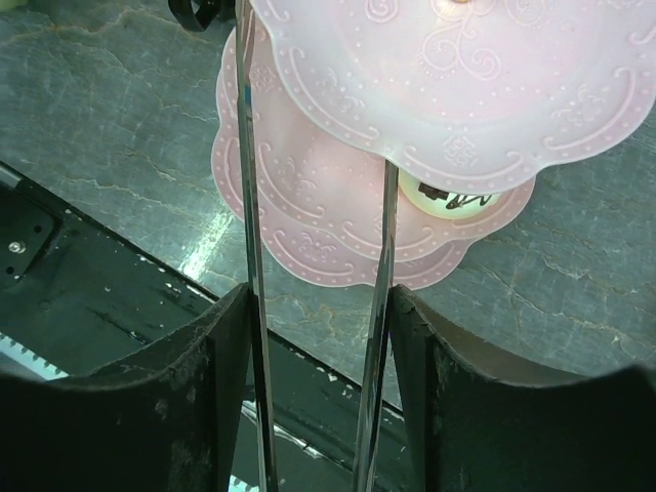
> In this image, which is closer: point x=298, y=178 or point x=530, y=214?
Point x=298, y=178
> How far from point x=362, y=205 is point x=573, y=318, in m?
Around 0.241 m
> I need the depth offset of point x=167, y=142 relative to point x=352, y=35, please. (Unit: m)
Around 0.207 m
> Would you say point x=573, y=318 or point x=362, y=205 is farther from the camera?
Point x=573, y=318
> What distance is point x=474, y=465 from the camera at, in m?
Around 0.071 m
